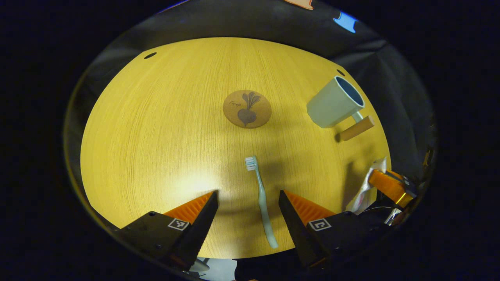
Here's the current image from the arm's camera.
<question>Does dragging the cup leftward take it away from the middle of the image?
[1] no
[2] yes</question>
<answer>1</answer>
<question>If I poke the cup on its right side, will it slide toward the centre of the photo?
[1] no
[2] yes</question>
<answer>2</answer>
